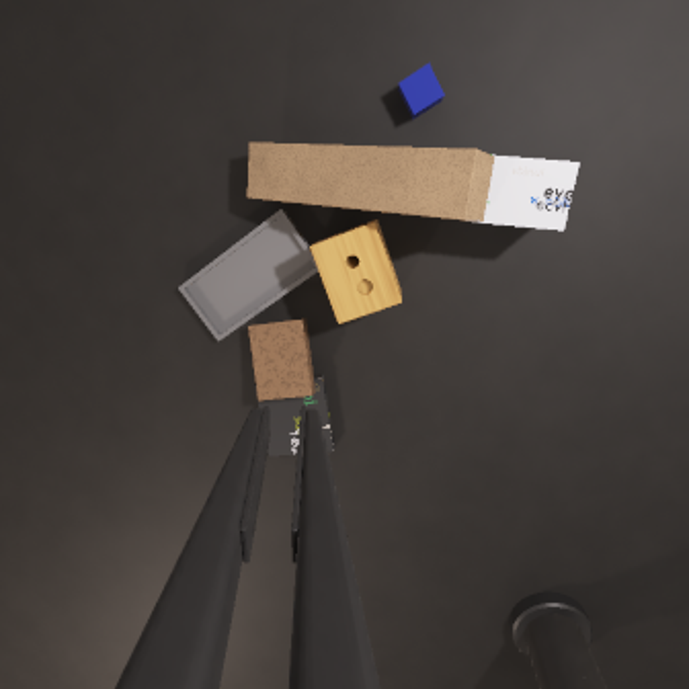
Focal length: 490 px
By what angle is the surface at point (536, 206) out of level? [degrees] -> 0°
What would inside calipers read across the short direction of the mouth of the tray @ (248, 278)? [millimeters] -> 60 mm
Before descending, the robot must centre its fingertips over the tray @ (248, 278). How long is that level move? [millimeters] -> 118 mm
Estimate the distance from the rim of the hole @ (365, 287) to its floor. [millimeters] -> 7 mm
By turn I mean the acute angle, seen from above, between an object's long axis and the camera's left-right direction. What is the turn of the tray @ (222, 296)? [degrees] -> 35°
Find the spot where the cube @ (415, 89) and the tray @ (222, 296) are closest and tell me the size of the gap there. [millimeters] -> 146 mm
